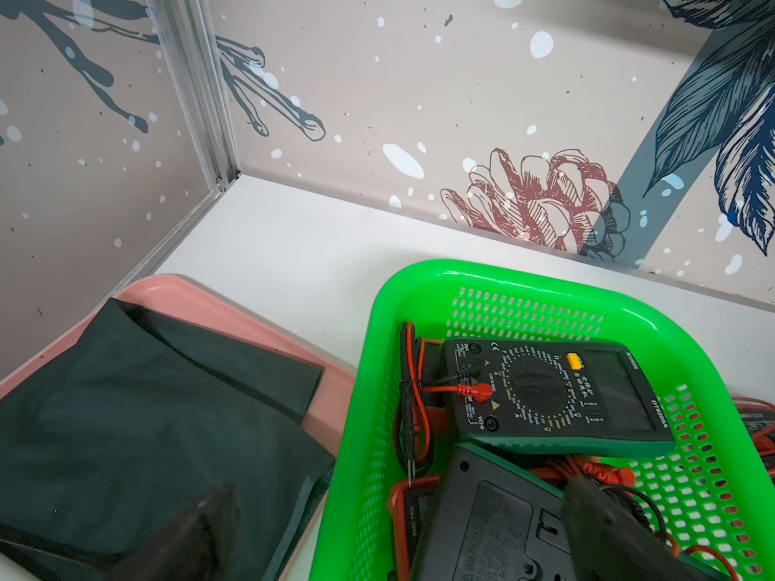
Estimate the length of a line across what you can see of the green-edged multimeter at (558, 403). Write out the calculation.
Actual size: about 8.2 cm
Edge pixels: (557, 453), (560, 342)
Size in pixels = sqrt((560 - 557)^2 + (453 - 342)^2) = 111 px
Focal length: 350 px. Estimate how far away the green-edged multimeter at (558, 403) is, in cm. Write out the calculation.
Depth = focal length * actual size / size in pixels = 350 * 8.2 / 111 = 25.9 cm
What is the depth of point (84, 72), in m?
0.324
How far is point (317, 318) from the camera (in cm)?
36.3
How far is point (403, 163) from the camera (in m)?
0.483
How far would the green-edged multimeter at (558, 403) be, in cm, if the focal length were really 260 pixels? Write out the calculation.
Depth = focal length * actual size / size in pixels = 260 * 8.2 / 111 = 19.2 cm
